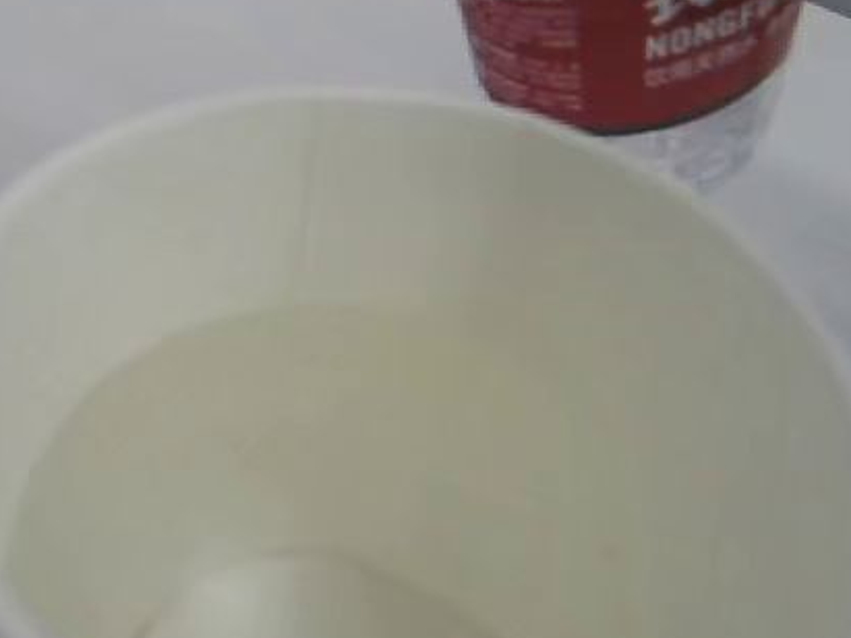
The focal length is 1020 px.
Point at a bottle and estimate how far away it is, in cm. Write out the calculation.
Pixel: (651, 48)
Edge pixels: (477, 65), (779, 65)
Size in pixels = 779 - 477 = 302 px
Actual size ≈ 5.4 cm
Depth = focal length × actual size / size in pixels = 1020 × 5.4 / 302 = 18.2 cm
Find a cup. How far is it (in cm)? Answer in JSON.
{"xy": [669, 570], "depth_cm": 10.0}
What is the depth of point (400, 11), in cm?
47.8
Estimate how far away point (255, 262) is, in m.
0.112
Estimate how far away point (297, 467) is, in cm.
13.6
